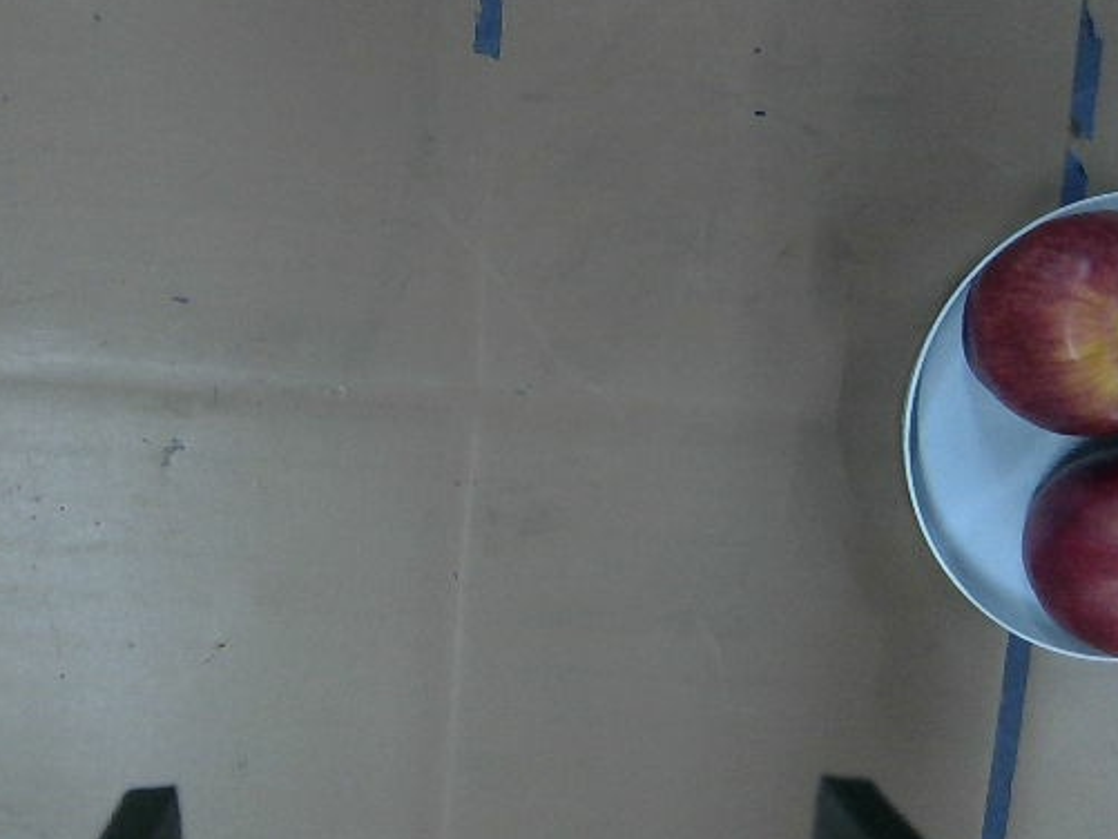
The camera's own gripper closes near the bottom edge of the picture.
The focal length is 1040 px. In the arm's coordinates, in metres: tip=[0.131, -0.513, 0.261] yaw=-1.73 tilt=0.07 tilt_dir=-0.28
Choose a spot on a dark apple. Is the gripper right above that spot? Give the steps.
Dark apple: pixel (1047, 300)
Where the gripper would land: (446, 559)
Offset right in the picture ≈ 0.199 m
Offset up in the picture ≈ 0.092 m
Picture right, in the arm's axes = (cos(yaw), sin(yaw)) = (cos(-1.73), sin(-1.73)) = (-0.159, -0.987)
Picture up, in the arm's axes = (-sin(yaw), cos(yaw)) = (0.987, -0.159)
Move = offset right · picture right + offset up · picture up = 0.199 · (-0.159, -0.987) + 0.092 · (0.987, -0.159) = (0.059, -0.211) m
Goal = tip + move = (0.131, -0.513) + (0.059, -0.211) = (0.190, -0.724) m
Length of the move = √(0.059² + (-0.211)²) = 0.219 m
Lined up (within 0.02 m)? 0.219 ≥ 0.02, so no
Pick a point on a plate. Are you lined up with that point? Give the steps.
Plate: pixel (978, 460)
Where the gripper would land: (446, 559)
Offset right in the picture ≈ 0.208 m
Offset up in the picture ≈ 0.034 m
Picture right, in the arm's axes = (cos(yaw), sin(yaw)) = (cos(-1.73), sin(-1.73)) = (-0.159, -0.987)
Picture up, in the arm's axes = (-sin(yaw), cos(yaw)) = (0.987, -0.159)
Move = offset right · picture right + offset up · picture up = 0.208 · (-0.159, -0.987) + 0.034 · (0.987, -0.159) = (0.000, -0.211) m
Goal = tip + move = (0.131, -0.513) + (0.000, -0.211) = (0.131, -0.724) m
Length of the move = √(0.000² + (-0.211)²) = 0.211 m
Lined up (within 0.02 m)? 0.211 ≥ 0.02, so no
